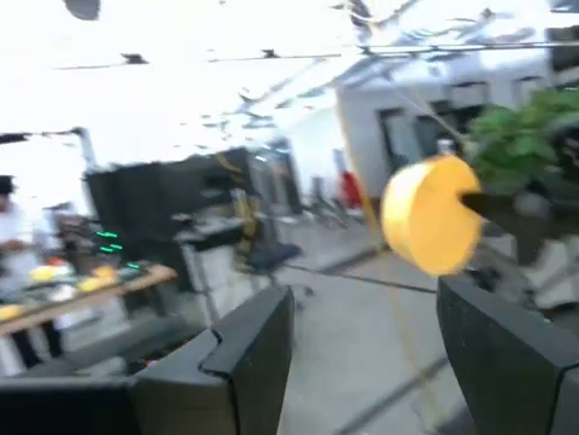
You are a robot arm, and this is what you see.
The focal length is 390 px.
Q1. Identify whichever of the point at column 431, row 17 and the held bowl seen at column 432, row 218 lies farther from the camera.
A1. point at column 431, row 17

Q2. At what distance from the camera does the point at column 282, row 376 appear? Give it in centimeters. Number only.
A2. 9.1

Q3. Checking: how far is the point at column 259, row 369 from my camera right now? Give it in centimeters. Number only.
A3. 7.4

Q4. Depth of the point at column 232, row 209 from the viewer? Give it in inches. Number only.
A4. 106.7

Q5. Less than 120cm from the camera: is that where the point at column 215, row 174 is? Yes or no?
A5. No

